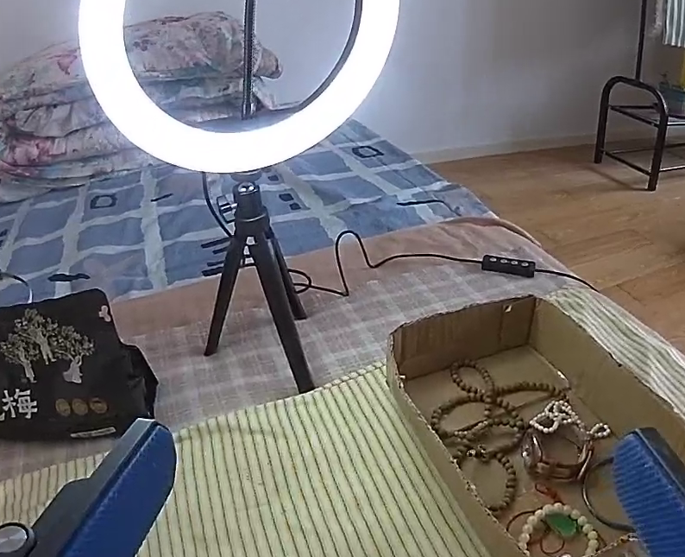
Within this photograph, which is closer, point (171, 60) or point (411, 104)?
point (171, 60)

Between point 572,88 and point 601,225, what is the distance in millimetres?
845

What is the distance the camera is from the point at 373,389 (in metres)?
0.492

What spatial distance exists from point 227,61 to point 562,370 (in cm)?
95.2

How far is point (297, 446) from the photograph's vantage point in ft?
1.428

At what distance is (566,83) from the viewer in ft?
6.475

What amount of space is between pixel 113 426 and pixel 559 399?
410mm

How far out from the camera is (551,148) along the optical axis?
2.094 meters

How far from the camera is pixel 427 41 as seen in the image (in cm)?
172.7

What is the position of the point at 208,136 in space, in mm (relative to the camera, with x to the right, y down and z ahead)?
(-105, -109, 394)

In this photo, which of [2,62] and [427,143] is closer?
[2,62]

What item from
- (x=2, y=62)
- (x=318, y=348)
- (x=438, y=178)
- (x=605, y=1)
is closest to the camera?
(x=318, y=348)

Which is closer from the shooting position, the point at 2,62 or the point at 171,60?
the point at 171,60

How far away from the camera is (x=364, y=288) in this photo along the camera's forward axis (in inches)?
25.35

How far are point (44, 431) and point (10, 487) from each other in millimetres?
67

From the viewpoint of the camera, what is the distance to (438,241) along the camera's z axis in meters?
0.735

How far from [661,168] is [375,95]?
1165 millimetres

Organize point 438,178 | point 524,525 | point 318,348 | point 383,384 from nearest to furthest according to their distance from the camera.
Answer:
1. point 524,525
2. point 383,384
3. point 318,348
4. point 438,178

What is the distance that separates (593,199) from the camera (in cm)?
164.5

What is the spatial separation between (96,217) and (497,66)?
1566 mm

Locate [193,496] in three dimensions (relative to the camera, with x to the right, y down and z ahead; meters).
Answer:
(-0.122, 0.174, 0.391)

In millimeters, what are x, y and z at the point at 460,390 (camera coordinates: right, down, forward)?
(106, 102, 469)

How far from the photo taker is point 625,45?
1.956 metres
